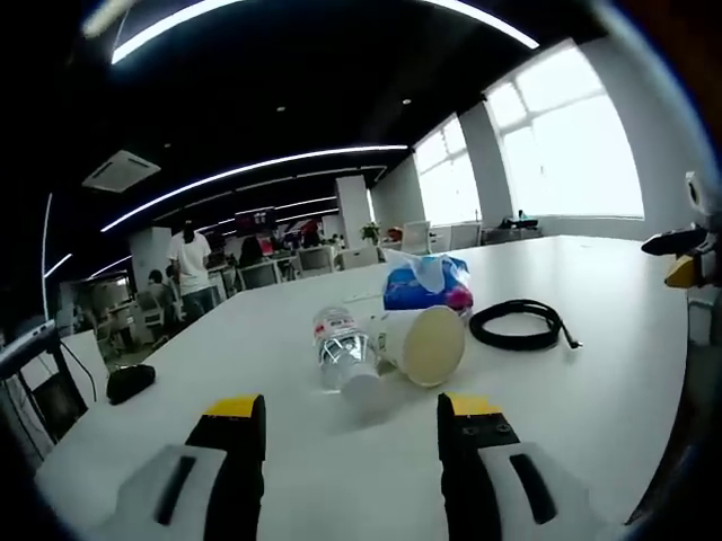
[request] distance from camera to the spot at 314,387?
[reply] About 23.4cm.
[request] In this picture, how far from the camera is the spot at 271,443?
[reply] About 15.3cm.
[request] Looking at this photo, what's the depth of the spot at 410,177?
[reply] About 516.5cm.
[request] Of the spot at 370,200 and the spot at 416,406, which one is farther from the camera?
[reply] The spot at 370,200.
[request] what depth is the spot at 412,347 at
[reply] About 18.7cm.
